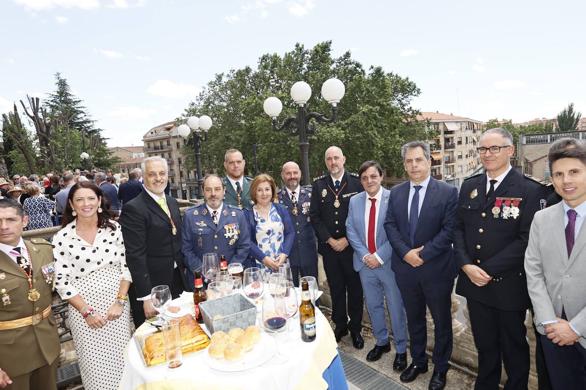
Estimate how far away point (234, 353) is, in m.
1.952
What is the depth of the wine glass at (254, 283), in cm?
259.2
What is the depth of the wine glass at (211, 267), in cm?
281.1
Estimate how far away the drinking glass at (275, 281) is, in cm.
260.4
